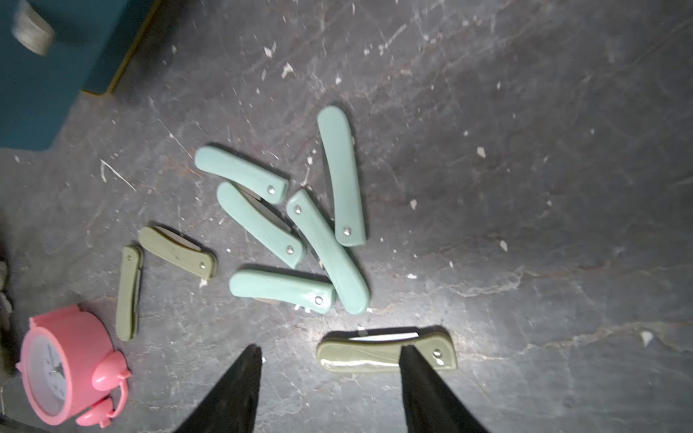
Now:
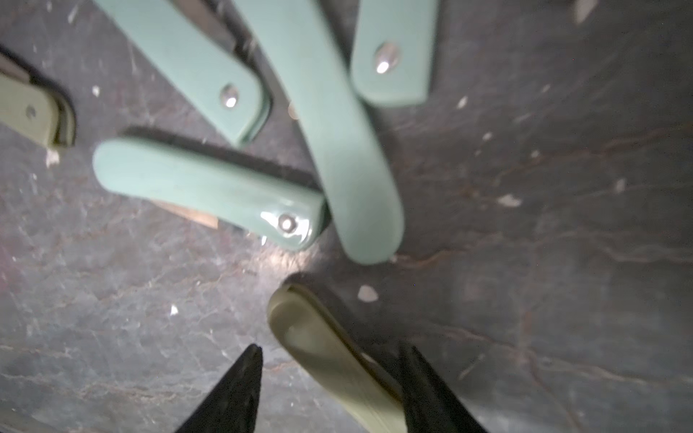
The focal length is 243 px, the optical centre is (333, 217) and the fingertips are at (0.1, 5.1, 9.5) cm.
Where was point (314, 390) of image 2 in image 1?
[345, 399]
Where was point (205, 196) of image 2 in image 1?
[280, 292]
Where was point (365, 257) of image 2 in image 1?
[354, 310]
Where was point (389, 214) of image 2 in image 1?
[361, 288]
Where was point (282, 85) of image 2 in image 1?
[310, 243]
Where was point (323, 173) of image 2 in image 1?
[330, 275]
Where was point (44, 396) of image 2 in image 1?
out of view
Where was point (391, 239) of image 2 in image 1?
[364, 300]
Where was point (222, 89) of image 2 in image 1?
[286, 247]
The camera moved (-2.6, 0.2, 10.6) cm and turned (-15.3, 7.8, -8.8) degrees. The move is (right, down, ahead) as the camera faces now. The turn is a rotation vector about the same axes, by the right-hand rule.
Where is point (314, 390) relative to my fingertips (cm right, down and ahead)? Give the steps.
In image 1: (345, 399)
Lens distortion: small, but non-square pixels can throw off triangulation
Estimated depth ≈ 11.2 cm
Right of the camera ≈ -0.9 cm
Down from the camera ≈ 7.4 cm
Offset = (right, down, depth) - fingertips = (-0.9, 7.4, 11.2) - (0.1, 5.1, 9.5) = (-1.0, 2.3, 1.7) cm
If I closed now, would that point be between the fingertips? no
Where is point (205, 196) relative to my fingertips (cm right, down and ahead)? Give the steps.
In image 1: (280, 292)
Lens distortion: small
Corrected for the turn = (280, 292) rotated by (15.3, -7.8, 8.8) degrees = (241, 215)
Shift in x = 241 - 205 = 36 px
Pixels from centre = 241 - 333 = -92 px
Depth = (focal length × move right - pixels from centre × move ahead) / shift = (243 × (-2.6) - (-92) × 10.6) / 36 = (-631.8 - (-975.2)) / 36 = 343.4 / 36 = 9.5 cm
Right of the camera = (x - centre x) × depth / focal length = (205 - 333) × 9.5 / 243 = -5.0 cm
Down from the camera = (y - centre y) × depth / focal length = (196 - 217) × 9.5 / 243 = -0.8 cm
Offset = (right, down, depth) - fingertips = (-5.0, -0.8, 9.5) - (0.1, 5.1, 9.5) = (-5.1, -5.9, 0.0) cm
If I closed now, would that point be between the fingertips? no
